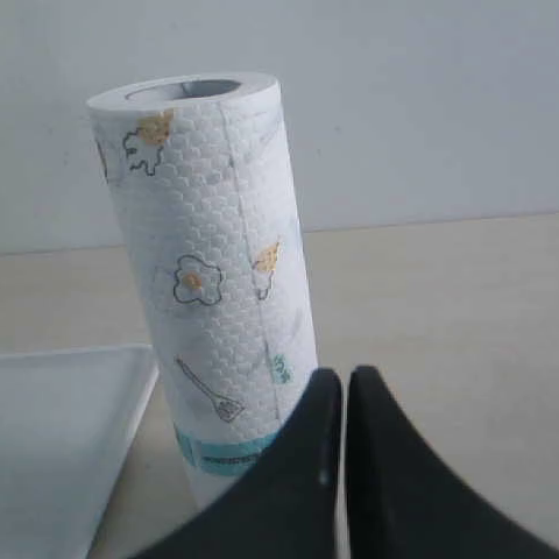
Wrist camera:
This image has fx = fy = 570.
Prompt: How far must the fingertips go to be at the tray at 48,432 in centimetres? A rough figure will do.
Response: Measured from the fingertips, the tray at 48,432 is 38 cm away.

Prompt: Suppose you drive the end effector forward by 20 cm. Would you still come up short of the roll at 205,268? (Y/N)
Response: N

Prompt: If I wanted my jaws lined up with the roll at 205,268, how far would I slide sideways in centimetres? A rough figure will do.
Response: The lateral shift required before the jaws line up with the roll at 205,268 is 6 cm to the left.

